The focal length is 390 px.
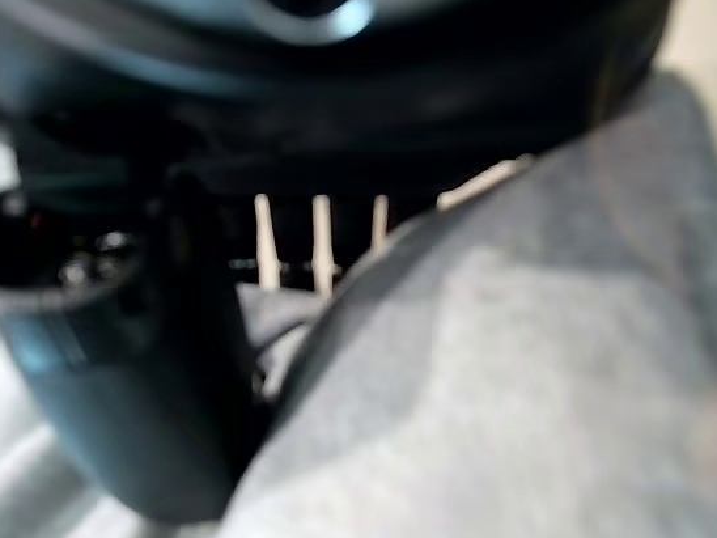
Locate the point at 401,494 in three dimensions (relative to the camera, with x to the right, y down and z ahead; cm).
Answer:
(0.8, 4.4, 7.7)

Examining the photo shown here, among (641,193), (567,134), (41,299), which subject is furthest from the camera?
(641,193)

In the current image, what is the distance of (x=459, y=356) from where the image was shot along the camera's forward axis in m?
0.09

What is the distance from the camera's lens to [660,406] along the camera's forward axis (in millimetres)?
79

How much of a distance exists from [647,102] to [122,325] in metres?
0.09

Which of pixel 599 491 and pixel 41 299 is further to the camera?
pixel 599 491

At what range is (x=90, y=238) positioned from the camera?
0.06 m

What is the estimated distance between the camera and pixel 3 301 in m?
0.05

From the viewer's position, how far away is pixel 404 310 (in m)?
0.08

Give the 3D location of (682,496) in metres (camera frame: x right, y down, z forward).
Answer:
(0.059, 0.042, 0.072)

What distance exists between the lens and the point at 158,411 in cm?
5.6

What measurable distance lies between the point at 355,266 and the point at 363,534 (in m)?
0.07

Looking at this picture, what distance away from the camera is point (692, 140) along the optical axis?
72 mm

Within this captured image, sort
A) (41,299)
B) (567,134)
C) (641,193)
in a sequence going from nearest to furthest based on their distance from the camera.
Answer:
(41,299), (567,134), (641,193)

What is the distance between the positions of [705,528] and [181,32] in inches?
4.30

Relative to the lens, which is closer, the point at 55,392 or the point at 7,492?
the point at 55,392

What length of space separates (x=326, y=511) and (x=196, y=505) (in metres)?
0.03

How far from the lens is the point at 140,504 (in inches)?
2.70

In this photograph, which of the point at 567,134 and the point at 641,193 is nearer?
the point at 567,134

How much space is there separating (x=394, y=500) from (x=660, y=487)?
49 mm

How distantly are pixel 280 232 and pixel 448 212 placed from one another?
5.3cm

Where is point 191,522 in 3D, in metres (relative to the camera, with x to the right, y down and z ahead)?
(-0.032, 0.049, 0.074)

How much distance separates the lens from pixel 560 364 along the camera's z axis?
8.4cm
